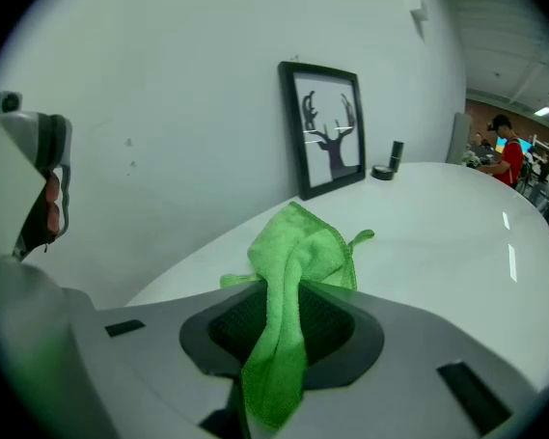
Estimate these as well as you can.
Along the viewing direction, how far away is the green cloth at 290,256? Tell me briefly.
I'd say 4.6 inches.
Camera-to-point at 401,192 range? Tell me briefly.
Estimated at 8.2 inches.
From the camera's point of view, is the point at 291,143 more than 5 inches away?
yes
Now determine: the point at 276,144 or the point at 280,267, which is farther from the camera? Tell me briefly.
Farther: the point at 276,144
